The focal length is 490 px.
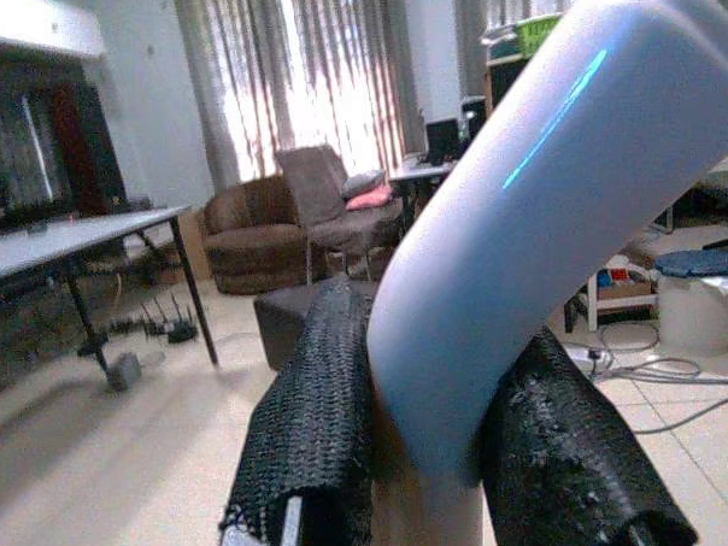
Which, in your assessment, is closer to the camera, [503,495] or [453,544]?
[503,495]

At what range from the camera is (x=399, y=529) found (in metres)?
0.080

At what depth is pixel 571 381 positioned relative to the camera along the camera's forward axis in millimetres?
63

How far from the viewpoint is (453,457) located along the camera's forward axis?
72mm

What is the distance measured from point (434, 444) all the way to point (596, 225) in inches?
1.48

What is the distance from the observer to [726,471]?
3.226 feet

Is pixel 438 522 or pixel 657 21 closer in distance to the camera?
pixel 657 21

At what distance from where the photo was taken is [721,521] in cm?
89.2

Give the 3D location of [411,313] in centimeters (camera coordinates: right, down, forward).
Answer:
(0.6, 0.6, 6.7)

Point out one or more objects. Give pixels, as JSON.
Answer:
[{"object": "pink cushion", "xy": [369, 199]}, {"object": "armchair", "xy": [330, 209]}, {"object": "long white table", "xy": [70, 246]}, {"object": "brown sofa", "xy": [246, 239]}]

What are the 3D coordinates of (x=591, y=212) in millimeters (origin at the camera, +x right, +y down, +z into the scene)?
(28, -7, 60)

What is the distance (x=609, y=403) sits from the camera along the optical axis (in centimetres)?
6.3

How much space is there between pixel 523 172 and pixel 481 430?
36 millimetres

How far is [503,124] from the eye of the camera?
0.212ft

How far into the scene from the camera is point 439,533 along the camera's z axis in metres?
0.079

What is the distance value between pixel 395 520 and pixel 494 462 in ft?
0.085
